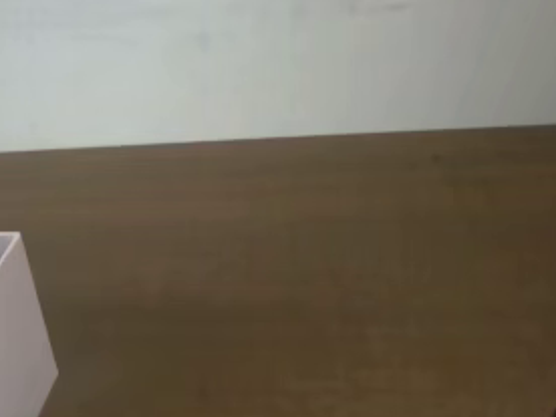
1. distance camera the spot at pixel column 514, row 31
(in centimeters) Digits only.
58.3
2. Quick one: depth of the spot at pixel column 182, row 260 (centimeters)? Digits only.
44.8
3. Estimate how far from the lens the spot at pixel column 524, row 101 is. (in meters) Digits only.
0.613
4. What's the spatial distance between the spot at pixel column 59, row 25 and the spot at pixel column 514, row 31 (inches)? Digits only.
15.4
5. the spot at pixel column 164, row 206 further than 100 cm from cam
no
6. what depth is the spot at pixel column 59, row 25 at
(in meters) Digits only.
0.569
